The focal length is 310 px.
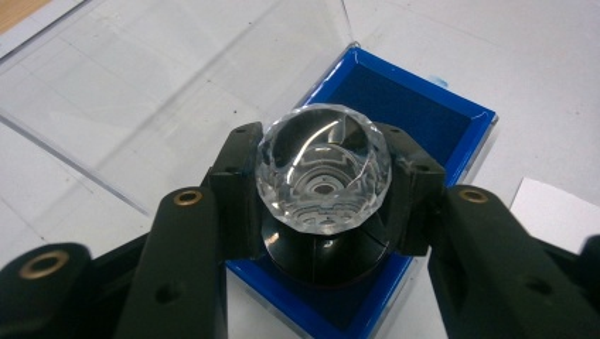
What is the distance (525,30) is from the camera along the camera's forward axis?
0.193 metres

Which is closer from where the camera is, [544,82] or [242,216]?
[242,216]

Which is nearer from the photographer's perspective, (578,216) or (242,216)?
(242,216)

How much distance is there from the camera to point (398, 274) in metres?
0.123

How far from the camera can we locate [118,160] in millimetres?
169

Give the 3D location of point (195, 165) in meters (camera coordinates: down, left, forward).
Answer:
(-0.002, 0.056, 0.165)

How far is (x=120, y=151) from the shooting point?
0.171m

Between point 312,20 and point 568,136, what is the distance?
0.164m

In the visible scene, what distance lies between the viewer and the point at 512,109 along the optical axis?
0.169 meters

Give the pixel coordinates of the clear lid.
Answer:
[142, 91]

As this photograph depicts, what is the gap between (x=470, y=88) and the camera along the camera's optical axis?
17.6 cm

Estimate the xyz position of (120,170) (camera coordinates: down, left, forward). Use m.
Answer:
(0.000, 0.097, 0.166)

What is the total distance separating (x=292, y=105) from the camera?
178 millimetres

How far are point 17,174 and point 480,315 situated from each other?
0.221 metres

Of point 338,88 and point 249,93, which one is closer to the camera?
point 338,88

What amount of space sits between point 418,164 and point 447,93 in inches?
3.70

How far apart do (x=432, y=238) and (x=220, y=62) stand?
0.166 m

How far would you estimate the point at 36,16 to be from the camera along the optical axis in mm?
224
